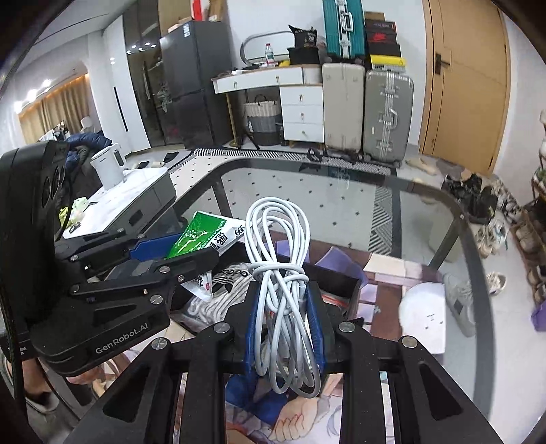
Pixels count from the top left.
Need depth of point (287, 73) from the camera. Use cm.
about 119.7 centimeters
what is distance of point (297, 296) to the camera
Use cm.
about 10.8 centimeters
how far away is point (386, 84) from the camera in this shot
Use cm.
about 97.3 centimeters
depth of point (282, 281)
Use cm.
about 10.5 centimeters
